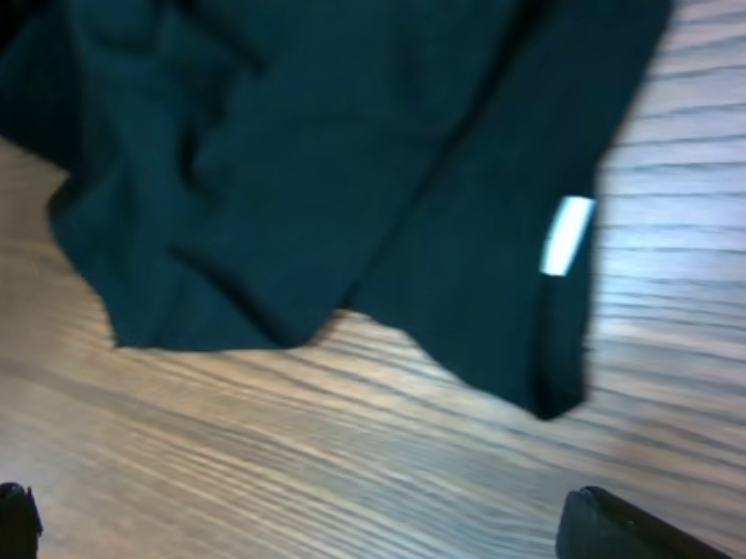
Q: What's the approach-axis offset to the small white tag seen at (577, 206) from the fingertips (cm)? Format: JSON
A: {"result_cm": 11.8}
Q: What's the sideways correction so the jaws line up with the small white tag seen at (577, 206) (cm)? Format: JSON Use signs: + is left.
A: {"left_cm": -9.5}
